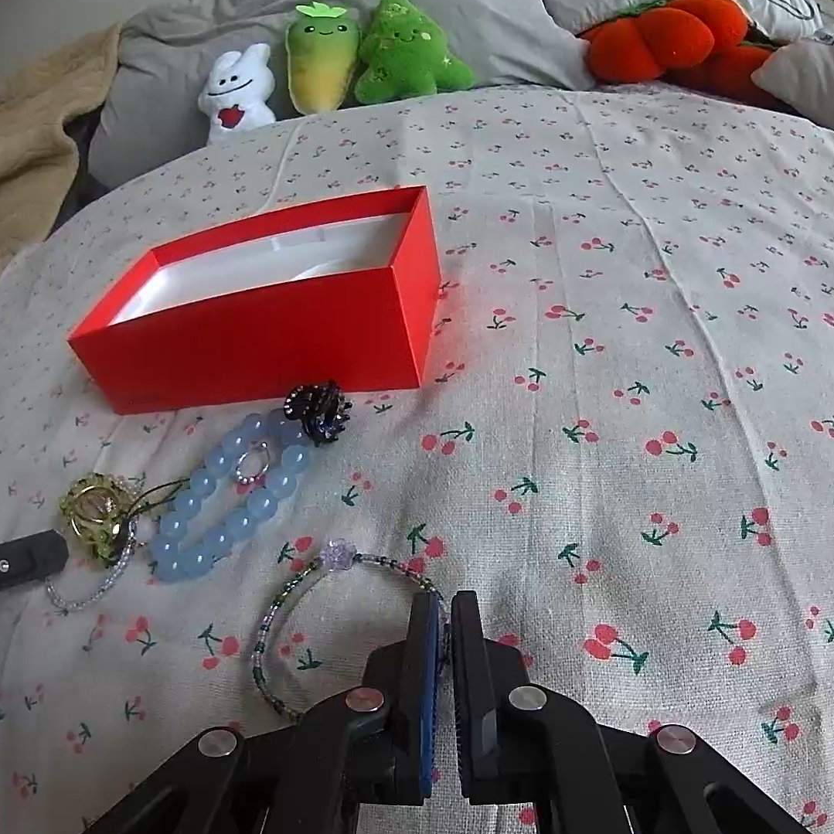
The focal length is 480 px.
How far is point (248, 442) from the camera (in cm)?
18.6
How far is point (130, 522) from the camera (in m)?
0.170
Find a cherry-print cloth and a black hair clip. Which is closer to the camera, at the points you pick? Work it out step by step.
Cherry-print cloth: pixel (729, 437), depth: about 15.1 cm
Black hair clip: pixel (317, 406), depth: about 17.2 cm
Comparison: 15.1 < 17.2
Closer: cherry-print cloth
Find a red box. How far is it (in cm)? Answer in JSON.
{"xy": [265, 304], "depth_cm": 16.1}
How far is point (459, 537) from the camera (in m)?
0.146
